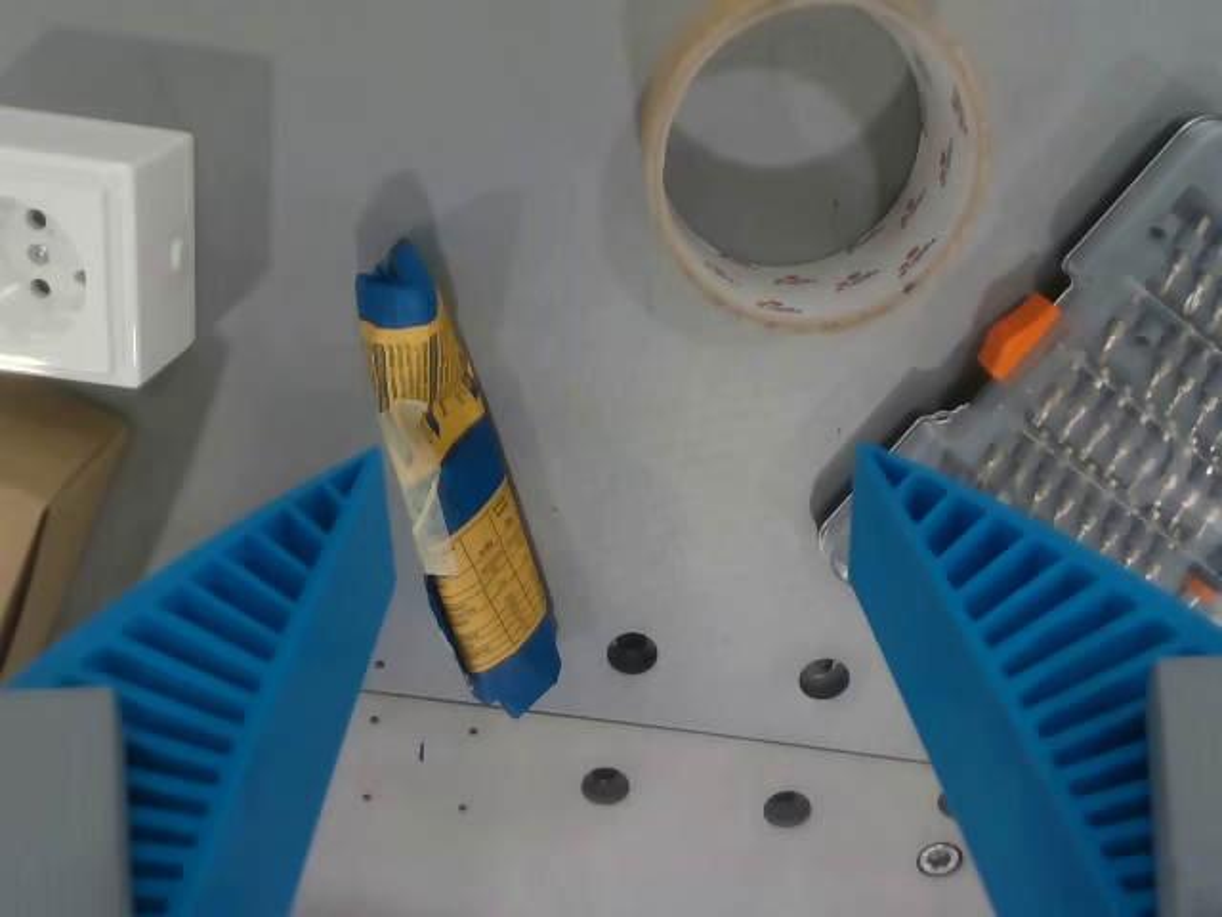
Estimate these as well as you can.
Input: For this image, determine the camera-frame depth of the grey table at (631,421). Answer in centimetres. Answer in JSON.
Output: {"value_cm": 37.3}
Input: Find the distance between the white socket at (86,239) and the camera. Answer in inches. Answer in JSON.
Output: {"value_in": 11.8}
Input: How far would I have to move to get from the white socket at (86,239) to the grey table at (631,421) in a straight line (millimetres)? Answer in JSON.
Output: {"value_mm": 165}
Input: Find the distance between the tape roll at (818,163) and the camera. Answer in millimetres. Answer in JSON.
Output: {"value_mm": 339}
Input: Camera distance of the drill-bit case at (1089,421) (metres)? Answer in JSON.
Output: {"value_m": 0.356}
